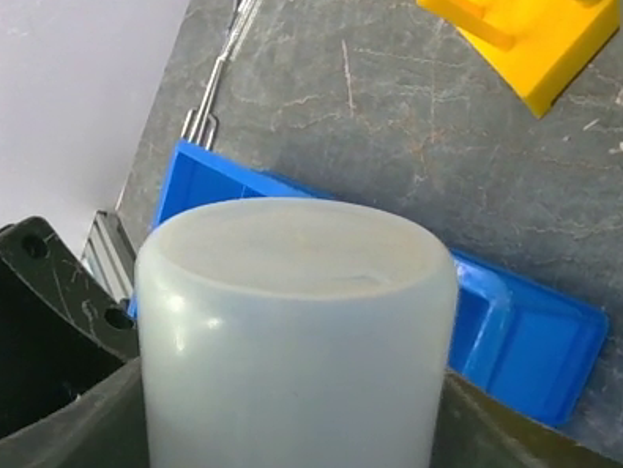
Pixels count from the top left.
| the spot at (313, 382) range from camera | 92 mm |
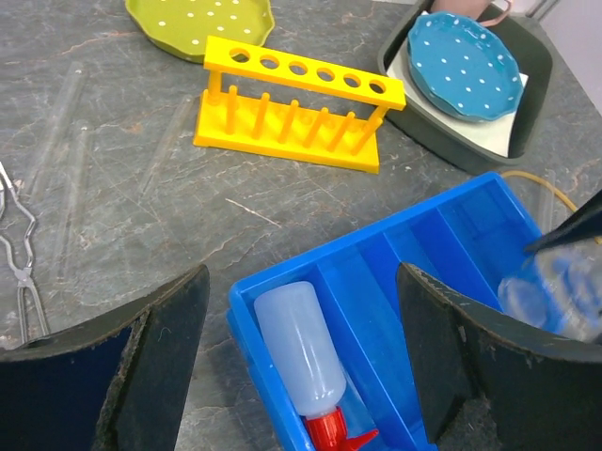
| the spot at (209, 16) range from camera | 510 mm |
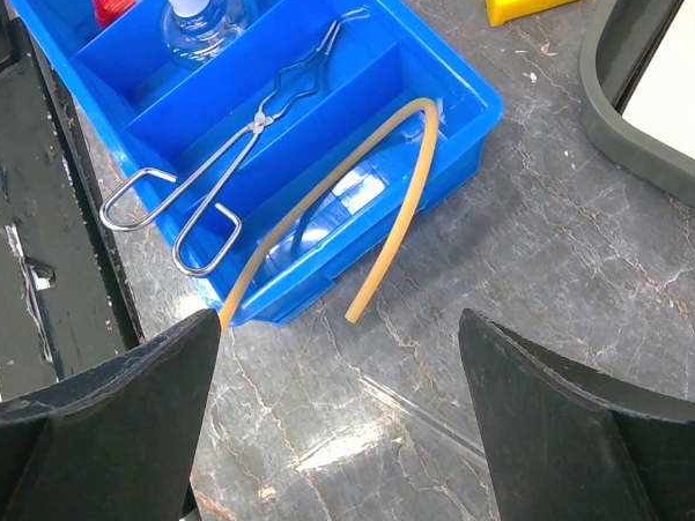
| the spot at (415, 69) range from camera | 294 mm |
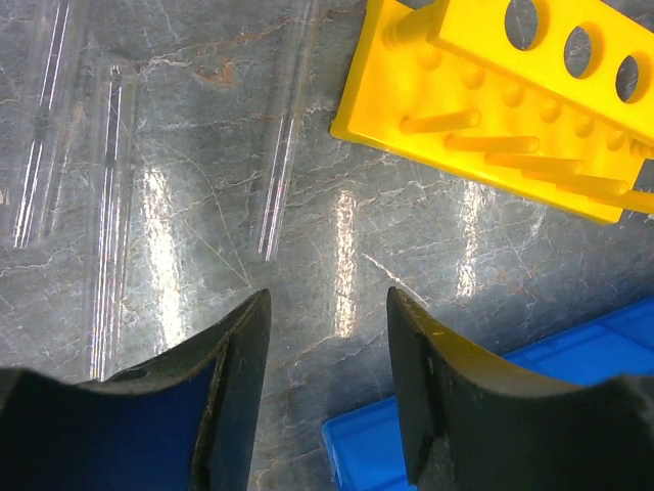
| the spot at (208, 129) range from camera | 217 mm |
